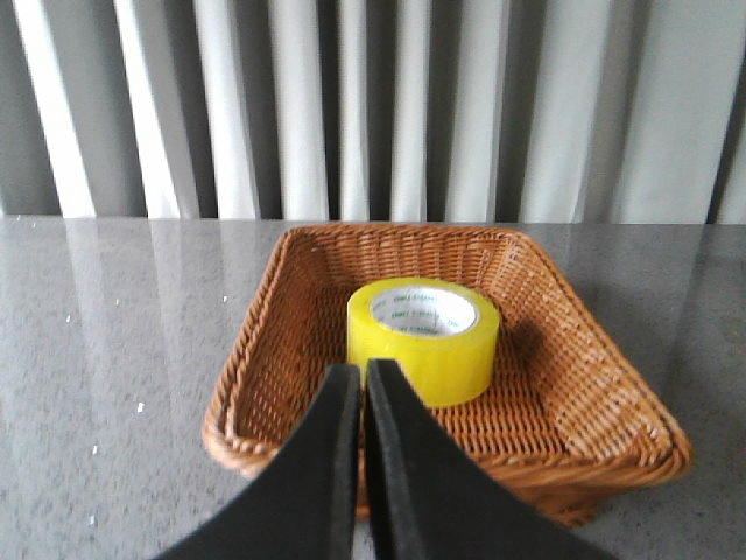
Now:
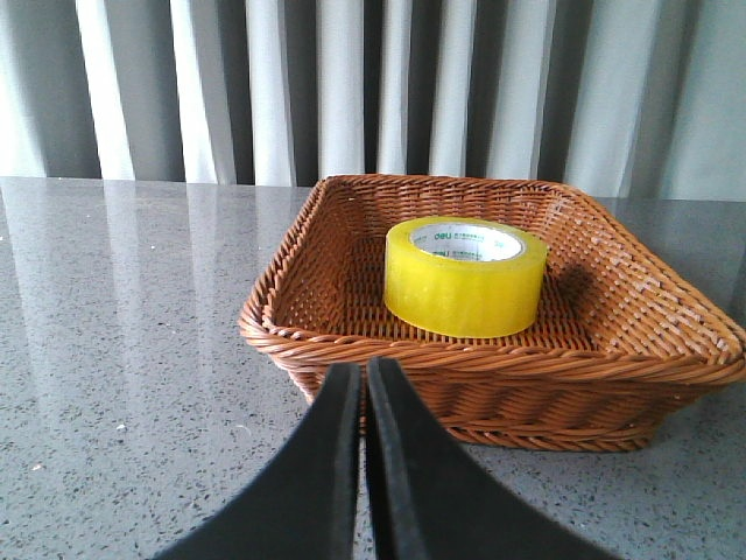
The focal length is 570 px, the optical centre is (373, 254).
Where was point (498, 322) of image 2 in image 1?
[454, 392]
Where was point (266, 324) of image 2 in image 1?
[229, 435]
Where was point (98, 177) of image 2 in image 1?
[58, 214]
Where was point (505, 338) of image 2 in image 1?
[462, 406]
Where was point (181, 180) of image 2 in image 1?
[143, 213]
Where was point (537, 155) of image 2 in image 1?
[496, 185]
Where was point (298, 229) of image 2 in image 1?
[261, 303]
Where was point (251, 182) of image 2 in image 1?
[214, 214]
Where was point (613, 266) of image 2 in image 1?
[561, 330]
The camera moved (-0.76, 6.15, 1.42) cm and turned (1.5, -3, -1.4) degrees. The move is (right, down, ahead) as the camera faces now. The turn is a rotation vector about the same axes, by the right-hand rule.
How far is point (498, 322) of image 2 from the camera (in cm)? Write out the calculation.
Same point in image 1: (454, 392)
Lens distortion: small
Corrected for the turn = (454, 392) rotated by (-1.5, 3, 1.4) degrees = (482, 412)
Parallax in y = 412 - 322 = 90 px
Pixels from centre = 412 - 254 = 158 px
Depth = (focal length * move down - pixels from centre * move ahead) / parallax = (570 * 6.15 - 158 * 1.42) / 90 = (3505.5 - 224.36) / 90 = 3281.14 / 90 = 36.5 cm
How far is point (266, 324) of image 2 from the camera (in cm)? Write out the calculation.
Same point in image 1: (229, 435)
Lens distortion: small
Corrected for the turn = (229, 435) rotated by (-1.5, 3, 1.4) degrees = (255, 446)
Parallax in y = 446 - 324 = 122 px
Pixels from centre = 446 - 254 = 192 px
Depth = (focal length * move down - pixels from centre * move ahead) / parallax = (570 * 6.15 - 192 * 1.42) / 122 = (3505.5 - 272.64) / 122 = 3232.86 / 122 = 26.5 cm
